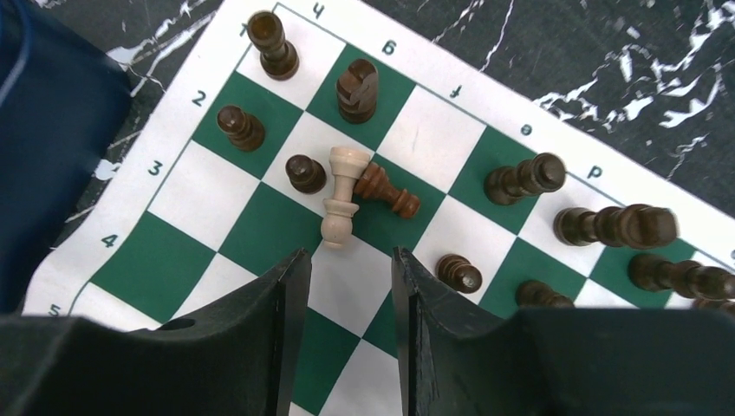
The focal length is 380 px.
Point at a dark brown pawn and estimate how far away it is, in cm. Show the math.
Pixel: (238, 123)
Edges: (231, 141), (249, 114)
Size in the image = sqrt((249 - 231)^2 + (141 - 114)^2) = 32 px
Real size ≈ 1.3 cm
Distance from the camera = focal length * real size / size in the image = 380 * 1.3 / 32 = 15.4 cm
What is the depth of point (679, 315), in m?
0.034
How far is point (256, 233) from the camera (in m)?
0.166
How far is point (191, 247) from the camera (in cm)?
16.5
